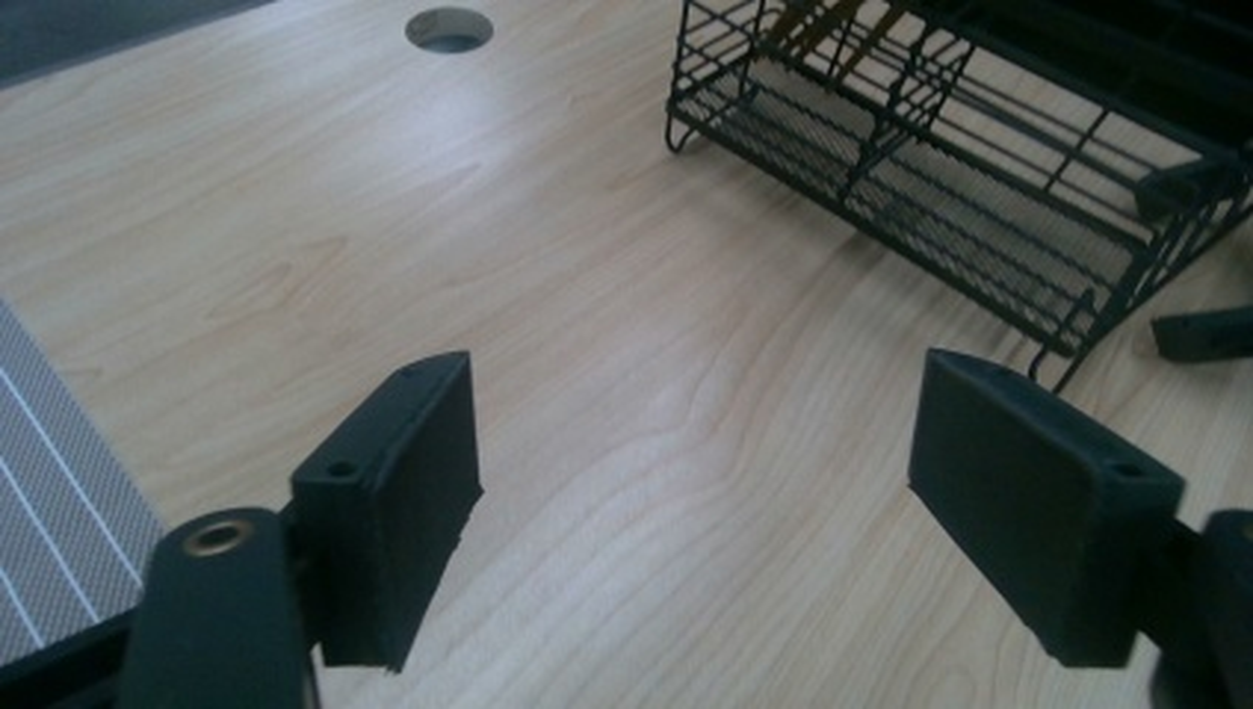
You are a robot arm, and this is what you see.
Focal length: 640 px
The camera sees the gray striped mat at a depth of 7.7 inches.
